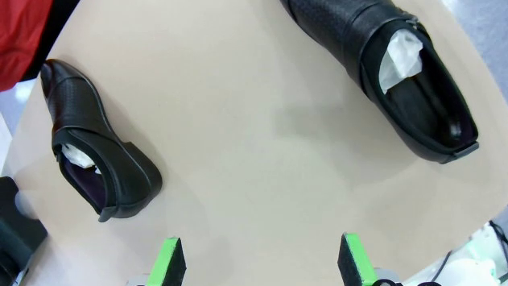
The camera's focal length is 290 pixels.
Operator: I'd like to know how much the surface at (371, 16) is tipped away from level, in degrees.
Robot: 42 degrees
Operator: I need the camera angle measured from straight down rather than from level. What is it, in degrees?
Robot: 18 degrees
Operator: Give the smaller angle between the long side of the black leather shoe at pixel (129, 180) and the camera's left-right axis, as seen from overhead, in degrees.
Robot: 47 degrees
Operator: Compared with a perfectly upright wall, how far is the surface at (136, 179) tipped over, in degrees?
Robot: 3 degrees
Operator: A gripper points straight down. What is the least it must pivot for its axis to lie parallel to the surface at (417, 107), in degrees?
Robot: 82 degrees
